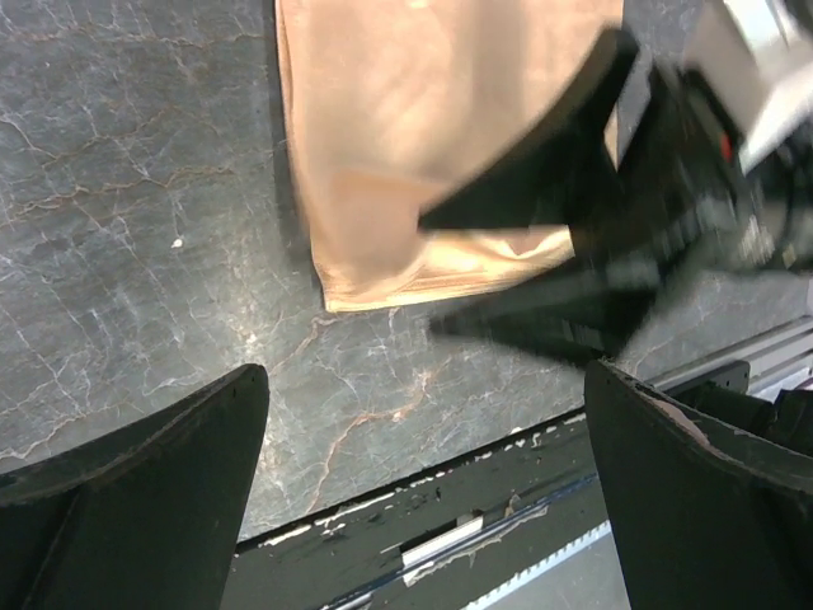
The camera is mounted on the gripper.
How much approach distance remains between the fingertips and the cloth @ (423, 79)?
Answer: The cloth @ (423, 79): 211 millimeters.
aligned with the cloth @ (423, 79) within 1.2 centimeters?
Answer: No.
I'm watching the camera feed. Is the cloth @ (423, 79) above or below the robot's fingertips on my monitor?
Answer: The cloth @ (423, 79) appears above the robot's fingertips in the shot.
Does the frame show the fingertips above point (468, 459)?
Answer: Yes.
